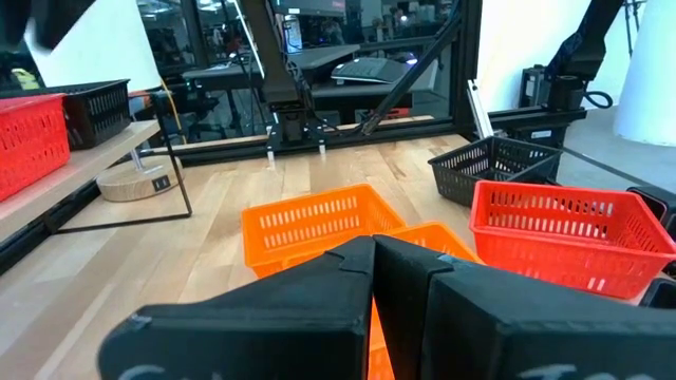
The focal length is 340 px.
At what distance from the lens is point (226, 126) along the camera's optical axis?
3294 mm

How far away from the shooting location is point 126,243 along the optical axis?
0.45 m

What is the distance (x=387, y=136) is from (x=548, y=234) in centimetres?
39.2

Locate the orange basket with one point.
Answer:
(371, 336)

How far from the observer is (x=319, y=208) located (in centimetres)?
41.2

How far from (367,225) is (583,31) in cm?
55.8

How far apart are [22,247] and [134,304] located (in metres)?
0.22

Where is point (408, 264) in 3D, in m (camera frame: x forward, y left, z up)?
(0.071, -0.014, -0.015)

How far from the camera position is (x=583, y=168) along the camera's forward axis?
2.09 m

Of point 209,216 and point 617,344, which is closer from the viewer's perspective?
point 617,344

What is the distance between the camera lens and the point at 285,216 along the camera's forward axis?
0.40 metres

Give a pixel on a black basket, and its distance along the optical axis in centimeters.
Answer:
(97, 103), 32.3 centimeters

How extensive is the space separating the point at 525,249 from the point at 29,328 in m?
0.47

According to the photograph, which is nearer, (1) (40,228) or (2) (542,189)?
(2) (542,189)

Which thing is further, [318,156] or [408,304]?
[318,156]

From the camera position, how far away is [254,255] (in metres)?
0.35

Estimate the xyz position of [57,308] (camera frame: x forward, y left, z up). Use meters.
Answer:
(0.344, 0.288, -0.118)

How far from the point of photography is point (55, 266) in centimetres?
40.7

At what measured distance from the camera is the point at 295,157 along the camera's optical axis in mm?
689
